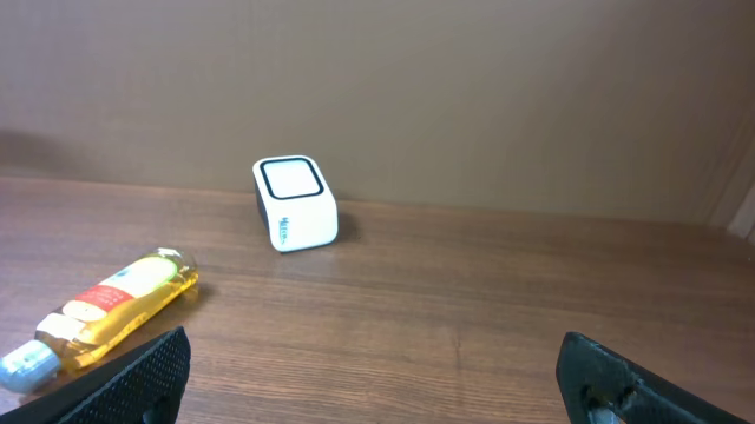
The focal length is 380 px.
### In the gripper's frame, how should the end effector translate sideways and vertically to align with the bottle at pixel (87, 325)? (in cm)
left 22.8 cm / down 13.7 cm

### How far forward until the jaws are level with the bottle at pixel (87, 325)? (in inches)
6.4 in

